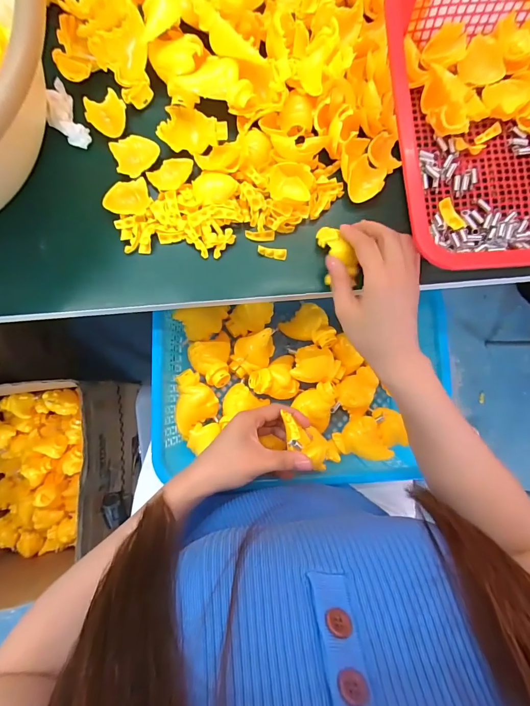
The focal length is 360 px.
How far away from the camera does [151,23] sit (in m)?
0.338

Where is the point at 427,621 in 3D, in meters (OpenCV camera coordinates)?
(0.079, 0.131, 0.174)

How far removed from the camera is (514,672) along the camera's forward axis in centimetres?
15.3

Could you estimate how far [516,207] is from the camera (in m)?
0.380

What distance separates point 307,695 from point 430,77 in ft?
1.647

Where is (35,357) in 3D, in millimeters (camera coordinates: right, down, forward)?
(-585, 12, 910)

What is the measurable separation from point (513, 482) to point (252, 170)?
1.268 feet

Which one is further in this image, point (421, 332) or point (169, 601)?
point (421, 332)

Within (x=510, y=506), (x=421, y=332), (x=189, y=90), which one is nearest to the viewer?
(x=510, y=506)

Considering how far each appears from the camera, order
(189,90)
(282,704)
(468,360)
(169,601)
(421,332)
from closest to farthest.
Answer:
(282,704), (169,601), (189,90), (421,332), (468,360)

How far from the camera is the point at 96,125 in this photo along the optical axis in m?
0.359

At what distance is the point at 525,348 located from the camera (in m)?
1.195

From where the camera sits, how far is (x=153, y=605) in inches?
7.19

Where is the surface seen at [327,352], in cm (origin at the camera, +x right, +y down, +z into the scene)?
(8.2, 0.0, 47.0)

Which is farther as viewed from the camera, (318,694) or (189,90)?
(189,90)

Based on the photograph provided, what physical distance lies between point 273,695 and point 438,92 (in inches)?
19.39

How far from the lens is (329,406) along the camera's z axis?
1.506ft

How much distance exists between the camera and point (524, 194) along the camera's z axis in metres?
0.383

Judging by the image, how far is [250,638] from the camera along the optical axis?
16.6 cm

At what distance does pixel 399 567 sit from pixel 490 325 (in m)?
1.200

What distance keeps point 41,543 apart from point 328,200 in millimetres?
964

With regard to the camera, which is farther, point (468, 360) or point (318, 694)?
point (468, 360)

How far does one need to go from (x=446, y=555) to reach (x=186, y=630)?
5.68 inches
